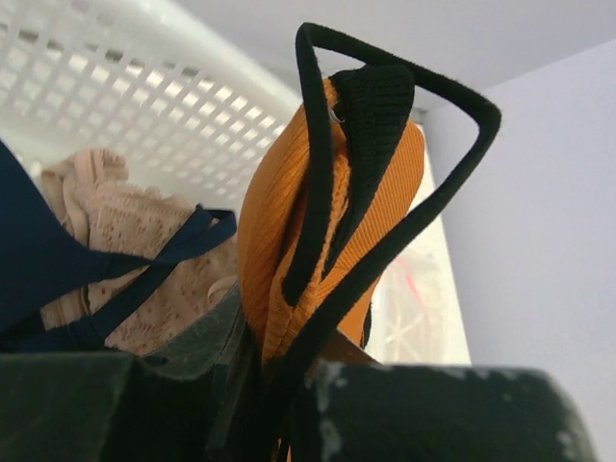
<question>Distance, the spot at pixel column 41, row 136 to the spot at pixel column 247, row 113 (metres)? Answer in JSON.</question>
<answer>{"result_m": 0.109}</answer>
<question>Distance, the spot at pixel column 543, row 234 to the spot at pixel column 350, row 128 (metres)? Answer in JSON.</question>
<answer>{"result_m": 0.576}</answer>
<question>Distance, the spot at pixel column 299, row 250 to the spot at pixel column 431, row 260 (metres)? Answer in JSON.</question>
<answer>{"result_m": 0.500}</answer>
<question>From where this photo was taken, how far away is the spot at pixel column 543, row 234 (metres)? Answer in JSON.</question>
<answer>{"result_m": 0.579}</answer>
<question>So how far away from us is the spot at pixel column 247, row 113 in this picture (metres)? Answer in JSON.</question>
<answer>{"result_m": 0.229}</answer>
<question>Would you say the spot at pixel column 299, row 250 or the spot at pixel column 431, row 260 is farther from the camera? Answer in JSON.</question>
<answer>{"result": "spot at pixel column 431, row 260"}</answer>
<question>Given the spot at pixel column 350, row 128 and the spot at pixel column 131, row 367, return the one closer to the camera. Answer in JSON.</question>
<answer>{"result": "spot at pixel column 131, row 367"}</answer>
